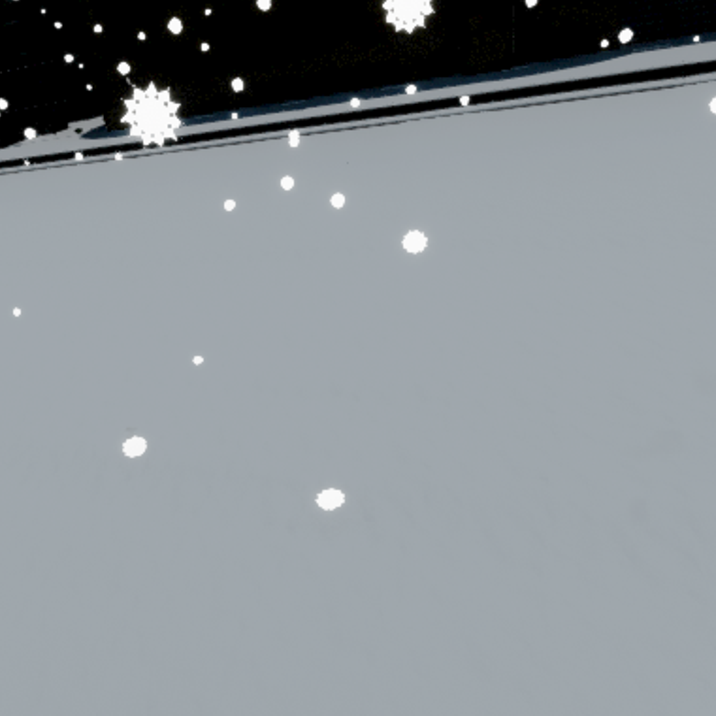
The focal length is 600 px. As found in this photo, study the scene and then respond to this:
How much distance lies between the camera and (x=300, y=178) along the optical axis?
9.95 meters

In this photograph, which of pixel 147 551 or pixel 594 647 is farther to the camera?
pixel 147 551

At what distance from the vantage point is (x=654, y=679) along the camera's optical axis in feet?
7.96

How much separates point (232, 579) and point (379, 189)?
670cm

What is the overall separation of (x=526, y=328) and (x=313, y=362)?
1.66m

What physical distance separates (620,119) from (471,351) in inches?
269

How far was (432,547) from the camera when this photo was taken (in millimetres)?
3112

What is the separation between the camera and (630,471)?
11.2 feet

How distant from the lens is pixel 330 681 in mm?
2519

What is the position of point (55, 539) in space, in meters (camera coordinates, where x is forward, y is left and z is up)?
(3.43, 1.85, -1.11)

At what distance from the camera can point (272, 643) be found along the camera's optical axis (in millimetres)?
2702

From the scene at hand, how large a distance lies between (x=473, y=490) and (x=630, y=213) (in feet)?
14.2

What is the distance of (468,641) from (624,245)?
4402 mm

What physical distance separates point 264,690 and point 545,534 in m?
1.56

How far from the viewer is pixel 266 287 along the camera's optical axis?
6.32 meters

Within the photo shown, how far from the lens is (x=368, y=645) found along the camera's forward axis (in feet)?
8.69

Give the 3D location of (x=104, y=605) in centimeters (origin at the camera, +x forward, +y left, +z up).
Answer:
(298, 134, -131)

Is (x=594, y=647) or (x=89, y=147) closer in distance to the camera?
(x=594, y=647)

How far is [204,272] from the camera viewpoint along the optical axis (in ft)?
22.8

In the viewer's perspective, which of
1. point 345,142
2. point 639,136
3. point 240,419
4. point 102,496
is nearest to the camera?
point 102,496

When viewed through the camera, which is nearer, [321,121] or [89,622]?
[89,622]

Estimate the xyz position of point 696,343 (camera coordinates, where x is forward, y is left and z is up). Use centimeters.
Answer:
(440, -225, 8)

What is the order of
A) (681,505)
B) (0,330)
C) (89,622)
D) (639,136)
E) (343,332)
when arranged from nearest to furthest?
(89,622) → (681,505) → (343,332) → (0,330) → (639,136)
